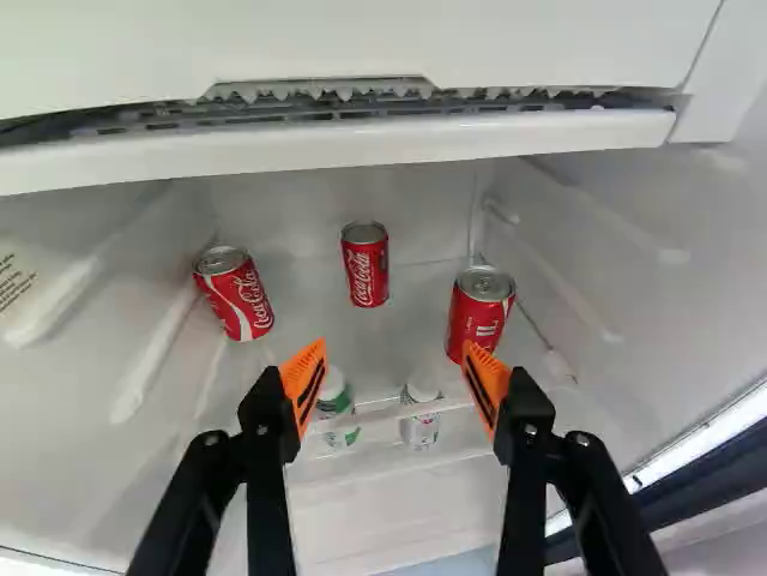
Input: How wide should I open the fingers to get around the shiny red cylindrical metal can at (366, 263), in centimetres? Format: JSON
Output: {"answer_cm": 5.4}
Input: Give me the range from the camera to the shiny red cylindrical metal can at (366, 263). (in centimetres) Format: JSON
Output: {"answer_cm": 34.2}
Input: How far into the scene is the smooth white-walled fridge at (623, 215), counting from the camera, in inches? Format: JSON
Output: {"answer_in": 8.9}
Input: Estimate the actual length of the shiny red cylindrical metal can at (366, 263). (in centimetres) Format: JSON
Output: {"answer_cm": 11.0}
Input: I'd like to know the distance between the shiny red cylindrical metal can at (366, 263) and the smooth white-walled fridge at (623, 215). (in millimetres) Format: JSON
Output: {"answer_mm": 248}
